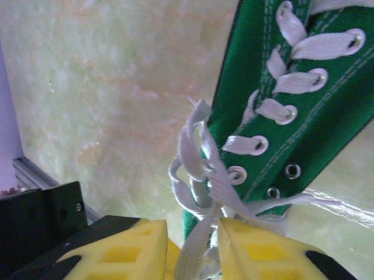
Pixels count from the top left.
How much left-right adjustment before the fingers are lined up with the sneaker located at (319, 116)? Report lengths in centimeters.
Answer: right 5.5
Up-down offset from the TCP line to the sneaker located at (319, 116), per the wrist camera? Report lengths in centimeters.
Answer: up 4.0
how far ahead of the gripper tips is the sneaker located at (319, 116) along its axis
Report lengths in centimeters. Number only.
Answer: 2.5
